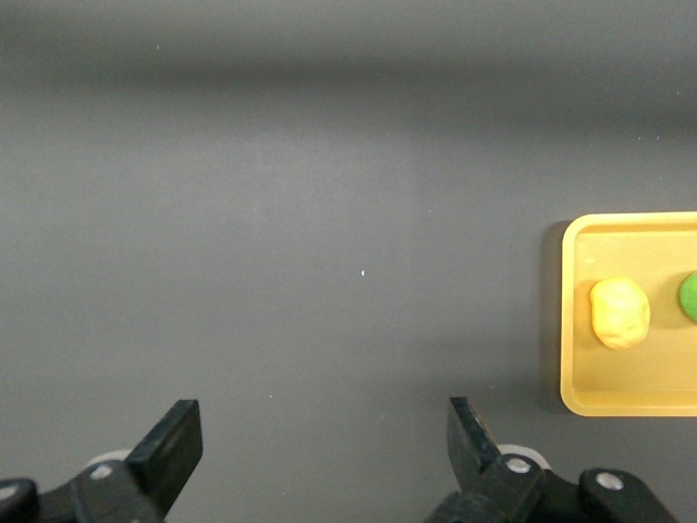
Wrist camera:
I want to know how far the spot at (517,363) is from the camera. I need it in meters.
About 0.580 m
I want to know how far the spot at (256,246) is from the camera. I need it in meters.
About 0.589 m
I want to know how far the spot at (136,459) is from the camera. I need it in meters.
About 0.115 m
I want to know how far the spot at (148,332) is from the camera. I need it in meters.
About 0.606 m
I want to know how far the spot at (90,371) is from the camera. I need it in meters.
About 0.615 m
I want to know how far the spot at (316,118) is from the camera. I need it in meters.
About 0.573 m
